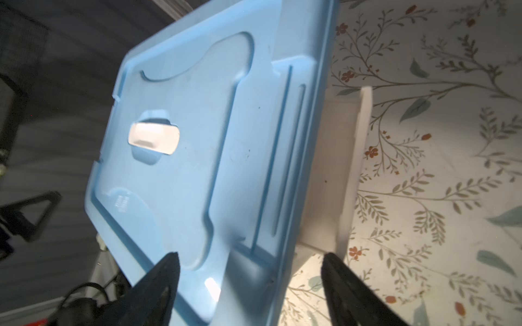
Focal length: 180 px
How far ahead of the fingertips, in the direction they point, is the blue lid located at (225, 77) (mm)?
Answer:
79 mm
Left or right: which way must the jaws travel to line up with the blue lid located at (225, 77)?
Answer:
left
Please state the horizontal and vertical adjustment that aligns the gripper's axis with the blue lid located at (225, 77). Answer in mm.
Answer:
left 16 mm and up 77 mm
